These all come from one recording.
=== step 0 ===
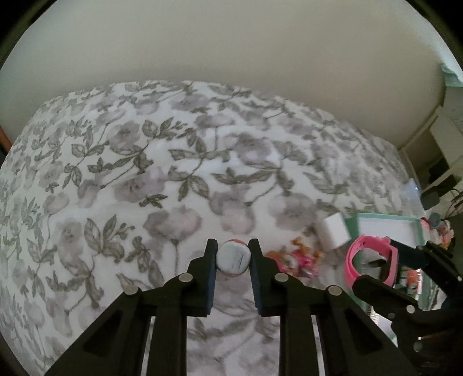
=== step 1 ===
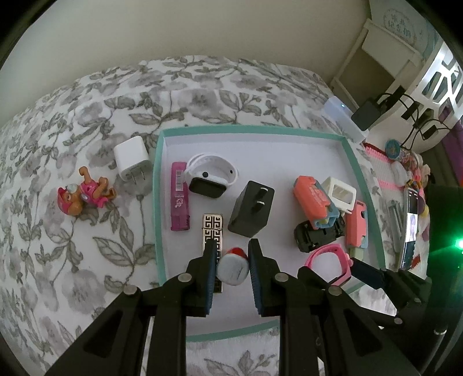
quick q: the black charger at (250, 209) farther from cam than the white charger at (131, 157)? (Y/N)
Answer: N
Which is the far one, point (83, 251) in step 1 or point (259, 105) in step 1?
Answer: point (259, 105) in step 1
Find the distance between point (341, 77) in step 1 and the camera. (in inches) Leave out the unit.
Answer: 15.9
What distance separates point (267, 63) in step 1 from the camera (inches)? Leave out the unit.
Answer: 14.2
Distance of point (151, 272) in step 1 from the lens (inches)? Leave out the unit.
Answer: 6.6
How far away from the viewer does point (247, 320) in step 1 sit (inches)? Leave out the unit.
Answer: 6.4
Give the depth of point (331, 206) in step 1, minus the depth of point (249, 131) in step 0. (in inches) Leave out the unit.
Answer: -4.2
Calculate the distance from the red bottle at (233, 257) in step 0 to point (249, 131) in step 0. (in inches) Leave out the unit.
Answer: 9.4
